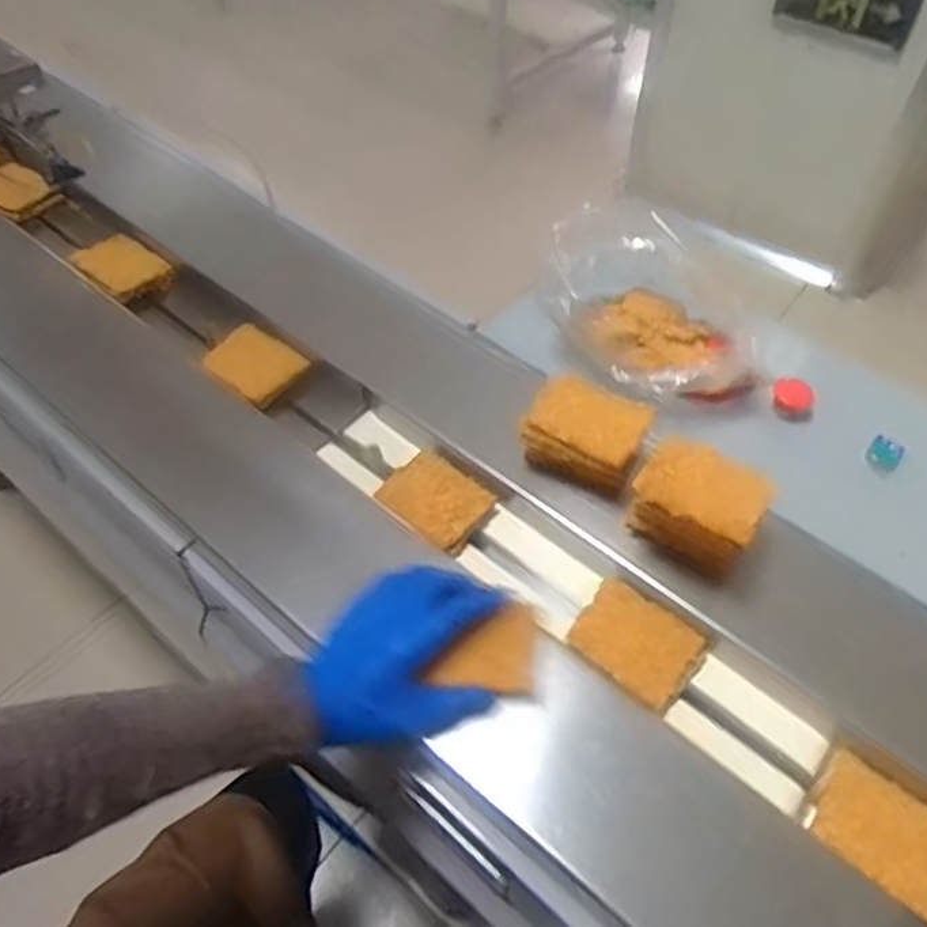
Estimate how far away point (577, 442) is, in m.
0.625
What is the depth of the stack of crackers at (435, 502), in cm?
67.4
